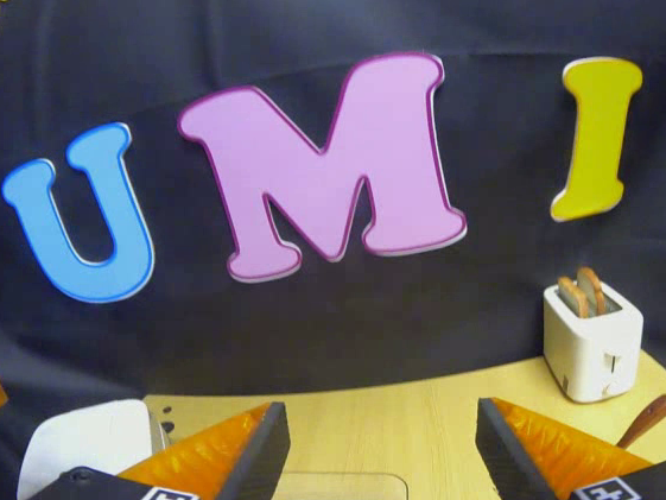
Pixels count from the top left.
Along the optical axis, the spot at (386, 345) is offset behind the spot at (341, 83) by 7.8in.
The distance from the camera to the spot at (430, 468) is 18.5in.
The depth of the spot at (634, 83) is 16.4in.
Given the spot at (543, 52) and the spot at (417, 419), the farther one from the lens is the spot at (417, 419).
